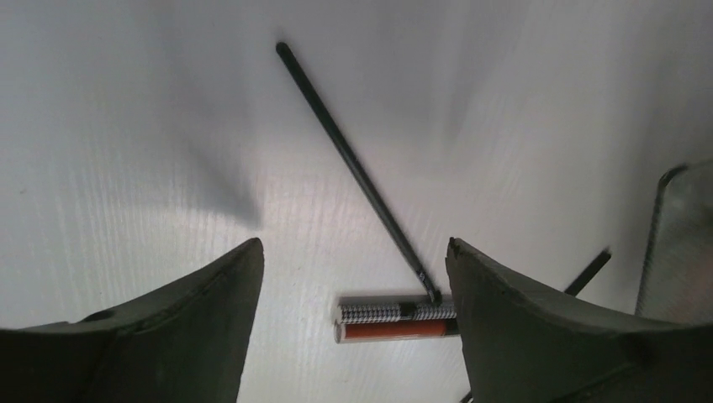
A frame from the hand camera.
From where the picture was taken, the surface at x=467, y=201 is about 18.0 centimetres away.
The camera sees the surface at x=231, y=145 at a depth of 13.3 centimetres.
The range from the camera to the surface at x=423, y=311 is 20.9 centimetres.
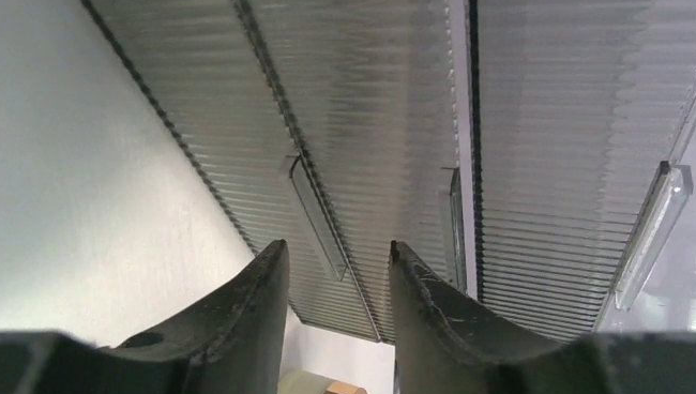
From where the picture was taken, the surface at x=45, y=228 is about 12.6 centimetres away.
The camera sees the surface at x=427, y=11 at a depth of 9.6 centimetres.
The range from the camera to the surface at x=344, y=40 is 10.8 centimetres.
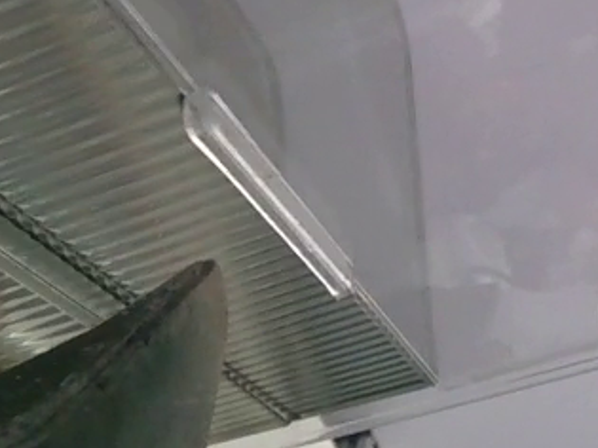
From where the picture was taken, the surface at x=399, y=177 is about 31.9 centimetres away.
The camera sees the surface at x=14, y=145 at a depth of 15.9 centimetres.
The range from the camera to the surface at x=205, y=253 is 18.6 centimetres.
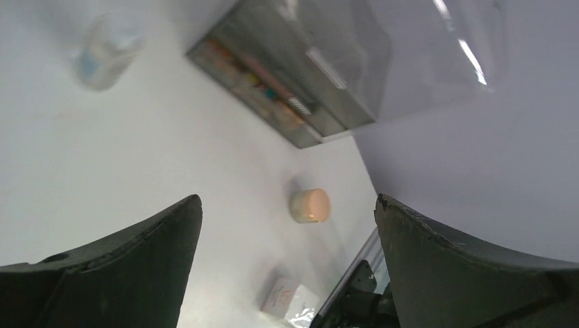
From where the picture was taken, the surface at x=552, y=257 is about 61.0 centimetres away.
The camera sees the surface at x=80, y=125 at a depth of 30.9 centimetres.
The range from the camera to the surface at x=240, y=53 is 38.2 centimetres.
